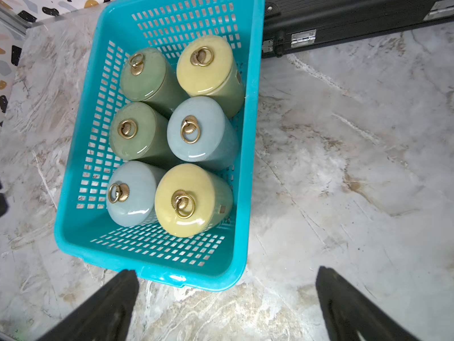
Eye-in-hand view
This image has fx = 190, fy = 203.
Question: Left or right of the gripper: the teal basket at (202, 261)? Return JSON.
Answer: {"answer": "left"}

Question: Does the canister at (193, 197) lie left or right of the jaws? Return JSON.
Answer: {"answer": "left"}

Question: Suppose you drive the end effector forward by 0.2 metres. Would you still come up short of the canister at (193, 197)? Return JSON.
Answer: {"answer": false}

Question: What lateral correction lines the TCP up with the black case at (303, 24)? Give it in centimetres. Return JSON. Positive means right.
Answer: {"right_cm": 9.9}

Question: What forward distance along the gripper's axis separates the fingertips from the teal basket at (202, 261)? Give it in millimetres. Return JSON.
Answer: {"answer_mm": 86}

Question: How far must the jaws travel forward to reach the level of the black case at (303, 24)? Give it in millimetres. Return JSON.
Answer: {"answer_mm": 250}

